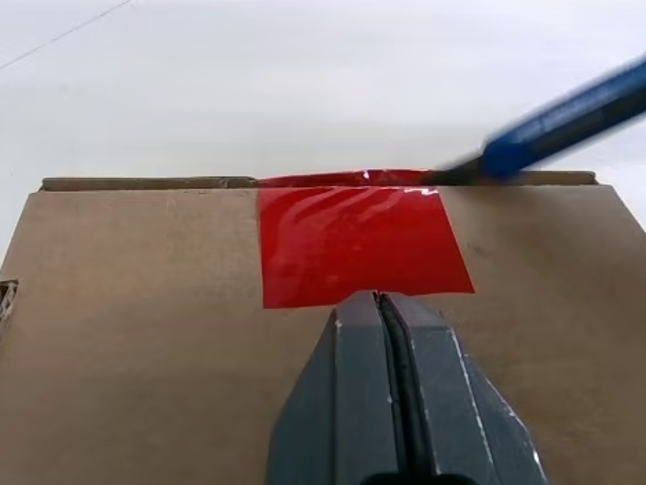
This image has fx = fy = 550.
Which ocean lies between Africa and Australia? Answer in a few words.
The Indian Ocean
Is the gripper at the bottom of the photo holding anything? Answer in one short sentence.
No, it doesn't appear to be holding anything.
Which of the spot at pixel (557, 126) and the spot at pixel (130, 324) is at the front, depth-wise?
the spot at pixel (130, 324)
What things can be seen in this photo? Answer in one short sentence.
A cardboard box with red tape on it, a blurry blue tool with a dark tip, a dark grey gripper and a white surface.
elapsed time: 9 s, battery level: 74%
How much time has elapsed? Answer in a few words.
9 s
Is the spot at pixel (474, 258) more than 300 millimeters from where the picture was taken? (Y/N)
N
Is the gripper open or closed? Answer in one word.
Closed
